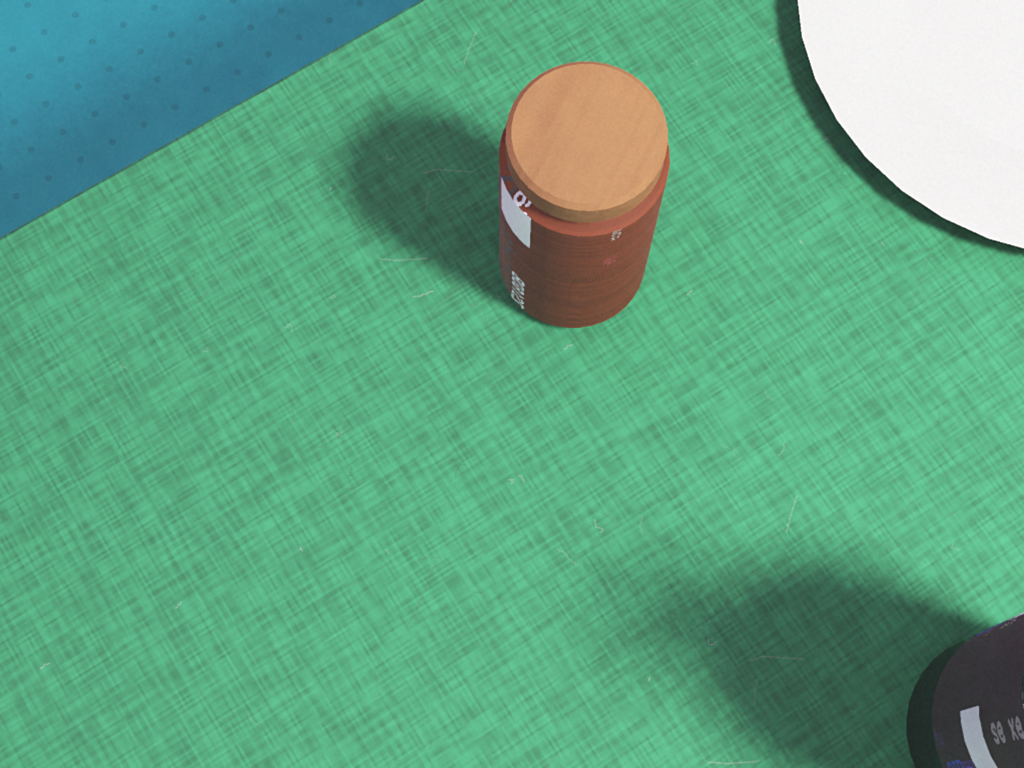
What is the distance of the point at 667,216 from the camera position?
70.0 cm

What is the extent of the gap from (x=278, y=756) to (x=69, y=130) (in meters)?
1.154

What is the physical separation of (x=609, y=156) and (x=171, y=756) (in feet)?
0.941

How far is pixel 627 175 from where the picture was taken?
564 millimetres

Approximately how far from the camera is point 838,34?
0.708 meters

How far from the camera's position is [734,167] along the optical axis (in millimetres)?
707

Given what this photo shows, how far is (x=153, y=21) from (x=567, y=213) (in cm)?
123.4

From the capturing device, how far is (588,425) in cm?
67.6

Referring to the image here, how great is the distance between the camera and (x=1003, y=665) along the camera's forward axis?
524 mm

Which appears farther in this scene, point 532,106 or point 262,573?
point 262,573

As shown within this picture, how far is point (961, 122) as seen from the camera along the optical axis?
70.8 cm

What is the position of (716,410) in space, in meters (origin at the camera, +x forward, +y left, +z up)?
(0.677, -0.084, -0.011)

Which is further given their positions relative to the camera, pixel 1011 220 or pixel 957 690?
pixel 1011 220

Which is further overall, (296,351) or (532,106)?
(296,351)

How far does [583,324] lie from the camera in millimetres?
677

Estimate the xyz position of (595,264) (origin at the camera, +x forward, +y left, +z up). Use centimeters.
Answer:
(60.8, -3.1, 4.4)

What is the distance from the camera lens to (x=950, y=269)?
695 mm

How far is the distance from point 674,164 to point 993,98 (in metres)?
0.141

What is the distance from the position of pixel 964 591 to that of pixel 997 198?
0.165 meters

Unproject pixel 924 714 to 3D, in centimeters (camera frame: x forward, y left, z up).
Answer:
(61.6, -15.4, -12.3)

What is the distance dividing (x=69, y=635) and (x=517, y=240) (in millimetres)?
237
